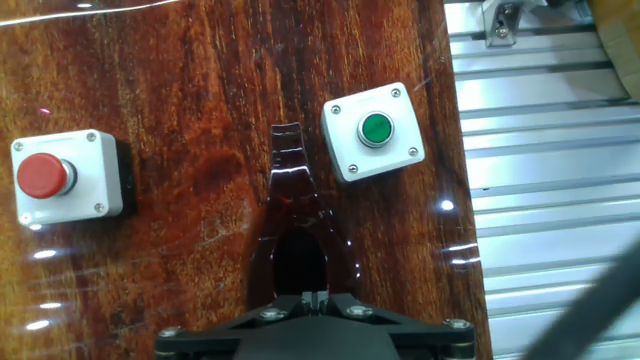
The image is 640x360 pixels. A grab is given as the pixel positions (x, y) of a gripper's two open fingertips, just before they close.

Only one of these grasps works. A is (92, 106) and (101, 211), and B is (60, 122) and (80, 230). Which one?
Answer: B

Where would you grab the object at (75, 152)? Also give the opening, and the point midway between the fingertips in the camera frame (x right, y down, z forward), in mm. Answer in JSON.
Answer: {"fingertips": [[45, 125], [73, 229]], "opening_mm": 87, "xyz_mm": [-213, 1, 367]}

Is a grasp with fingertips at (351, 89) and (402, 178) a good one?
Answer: Yes

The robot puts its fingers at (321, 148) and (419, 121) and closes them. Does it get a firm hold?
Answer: Yes

